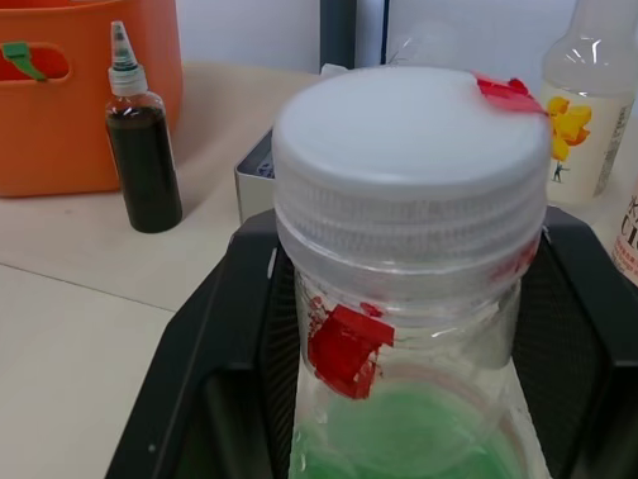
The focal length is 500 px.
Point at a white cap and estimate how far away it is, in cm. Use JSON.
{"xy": [408, 150], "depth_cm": 5.8}
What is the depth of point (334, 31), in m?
0.736
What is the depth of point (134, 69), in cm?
31.6
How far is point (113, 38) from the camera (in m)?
0.307
